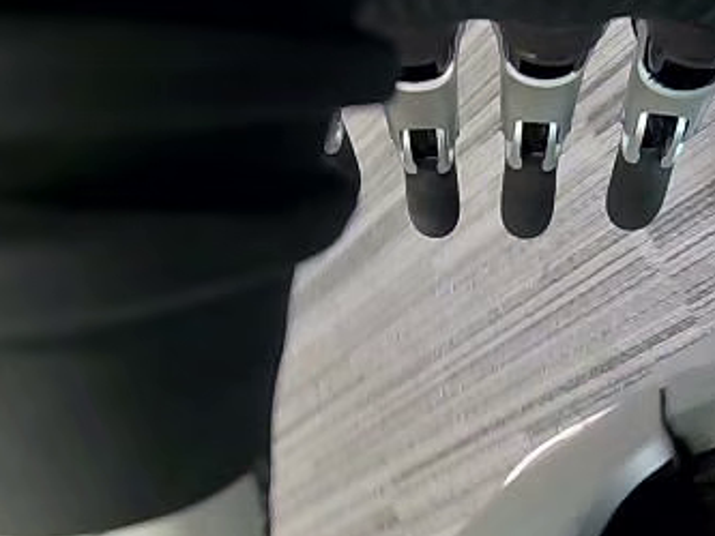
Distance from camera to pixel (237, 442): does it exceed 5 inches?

no

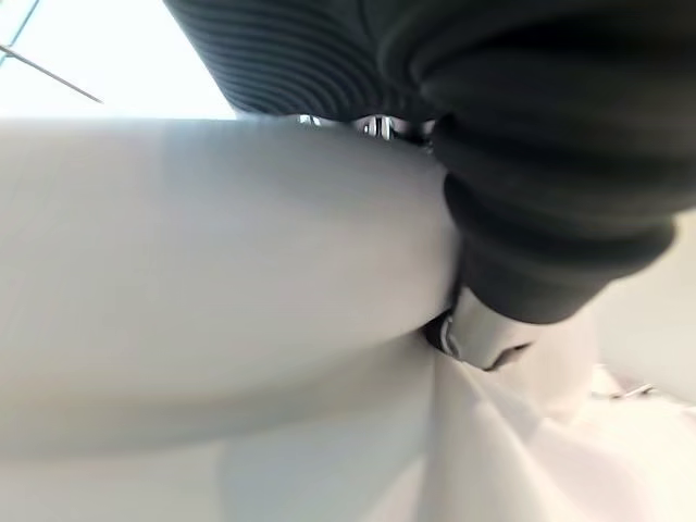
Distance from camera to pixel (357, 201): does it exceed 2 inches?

yes

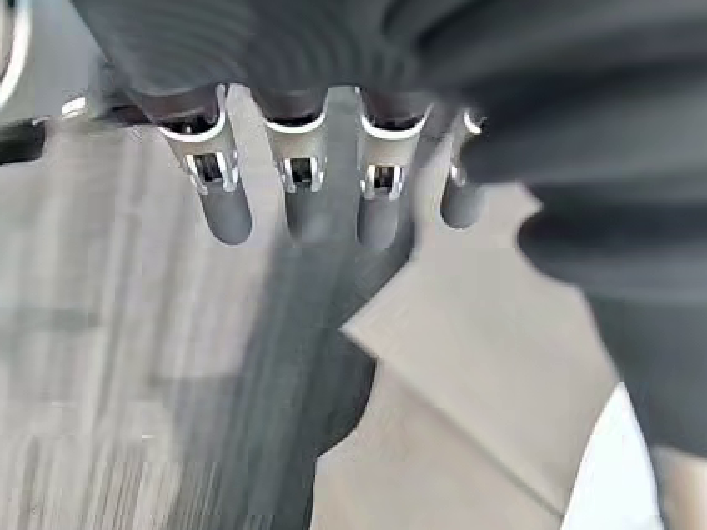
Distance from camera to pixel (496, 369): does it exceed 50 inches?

no

